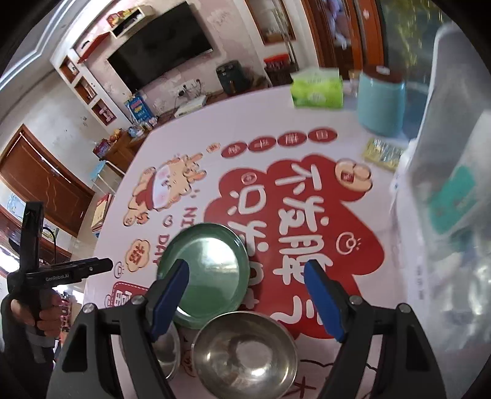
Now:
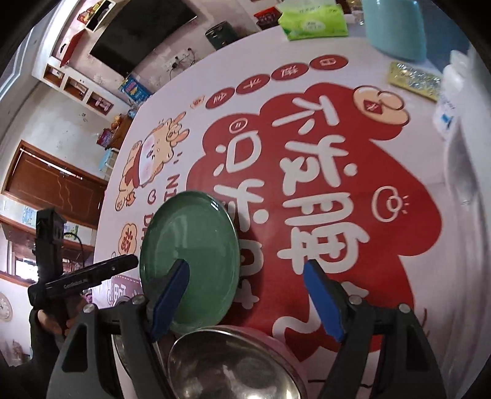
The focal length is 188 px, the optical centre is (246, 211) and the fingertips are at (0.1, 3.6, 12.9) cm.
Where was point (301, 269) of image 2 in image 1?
[288, 281]
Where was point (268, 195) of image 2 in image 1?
[268, 233]
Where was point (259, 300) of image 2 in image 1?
[258, 302]
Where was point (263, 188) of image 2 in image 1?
[265, 228]
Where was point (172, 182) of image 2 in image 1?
[190, 212]
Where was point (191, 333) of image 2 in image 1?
[220, 317]
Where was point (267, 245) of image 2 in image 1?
[266, 265]
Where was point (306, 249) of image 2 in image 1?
[292, 269]
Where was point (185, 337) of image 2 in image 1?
[214, 320]
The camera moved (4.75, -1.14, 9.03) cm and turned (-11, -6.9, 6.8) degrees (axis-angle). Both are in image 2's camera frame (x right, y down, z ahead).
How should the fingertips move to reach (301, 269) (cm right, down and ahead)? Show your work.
In image 1: (288, 281)
Lens distortion: too large to triangulate
Depth by eye ≈ 15.6 cm
Right of the camera ≈ 4.9 cm
Down from the camera ≈ 5.1 cm
Offset = (right, down, depth) - fingertips = (4.9, 5.1, 15.6) - (0.1, 3.6, 12.9) = (4.8, 1.5, 2.7) cm
Would the fingertips close on that exact spot? no
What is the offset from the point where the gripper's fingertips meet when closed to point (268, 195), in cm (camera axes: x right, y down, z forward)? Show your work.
In image 1: (268, 233)
Lens distortion: small
With the camera's turn undone = (268, 233) rotated by (11, 6.9, -6.8) degrees = (292, 193)
Shift in x = 292 - 268 = 24 px
Pixels from centre = 292 - 246 = 46 px
Depth = (focal length × move right - pixels from centre × move ahead) / shift = (188 × 4.75 - 46 × 9.03) / 24 = (893 - 415.38) / 24 = 477.62 / 24 = 19.9 cm
Right of the camera = (x - centre x) × depth / focal length = (268 - 246) × 19.9 / 188 = 2.3 cm
Down from the camera = (y - centre y) × depth / focal length = (195 - 211) × 19.9 / 188 = -1.7 cm
Offset = (right, down, depth) - fingertips = (2.3, -1.7, 19.9) - (0.1, 3.6, 12.9) = (2.2, -5.3, 7.0) cm
Would the fingertips close on that exact spot? no
